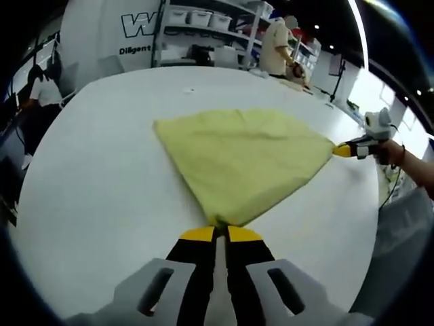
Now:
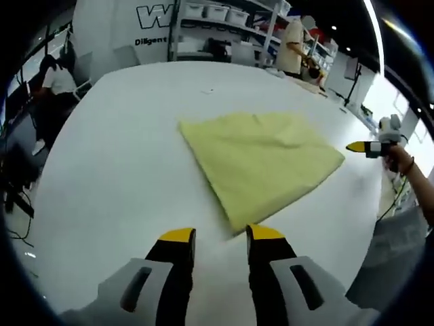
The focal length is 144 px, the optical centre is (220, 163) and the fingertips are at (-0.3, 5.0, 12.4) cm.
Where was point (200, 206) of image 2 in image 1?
[177, 208]
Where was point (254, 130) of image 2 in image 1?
[235, 125]
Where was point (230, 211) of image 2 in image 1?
[209, 210]
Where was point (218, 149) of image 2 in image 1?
[196, 146]
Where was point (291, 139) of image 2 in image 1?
[277, 132]
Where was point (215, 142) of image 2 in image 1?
[193, 139]
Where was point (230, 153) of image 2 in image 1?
[209, 149]
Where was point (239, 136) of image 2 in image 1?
[219, 131]
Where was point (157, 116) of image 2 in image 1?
[134, 117]
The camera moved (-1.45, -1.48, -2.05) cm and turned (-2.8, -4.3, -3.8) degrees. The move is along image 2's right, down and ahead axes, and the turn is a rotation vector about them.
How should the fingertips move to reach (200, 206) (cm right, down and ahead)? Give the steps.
In image 1: (177, 208)
Lens distortion: too large to triangulate
Depth ≈ 16.5 cm
Right of the camera ≈ -2.4 cm
Down from the camera ≈ 5.2 cm
From the fingertips = (right, down, depth) − fingertips = (-2.4, 5.2, 16.5) − (-0.3, 5.0, 12.4) = (-2.1, 0.2, 4.1) cm
Between the fingers? no
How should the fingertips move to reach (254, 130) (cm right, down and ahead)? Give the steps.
In image 1: (235, 125)
Lens distortion: too large to triangulate
Depth ≈ 28.4 cm
Right of the camera ≈ 7.0 cm
Down from the camera ≈ -6.8 cm
From the fingertips = (right, down, depth) − fingertips = (7.0, -6.8, 28.4) − (-0.3, 5.0, 12.4) = (7.3, -11.8, 16.0) cm
Between the fingers? no
